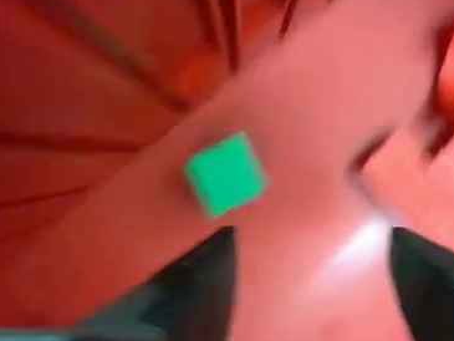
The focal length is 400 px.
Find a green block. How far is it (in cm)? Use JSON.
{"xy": [225, 174], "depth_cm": 19.2}
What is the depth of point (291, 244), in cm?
23.3
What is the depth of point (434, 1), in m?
0.231
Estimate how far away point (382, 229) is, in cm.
23.7
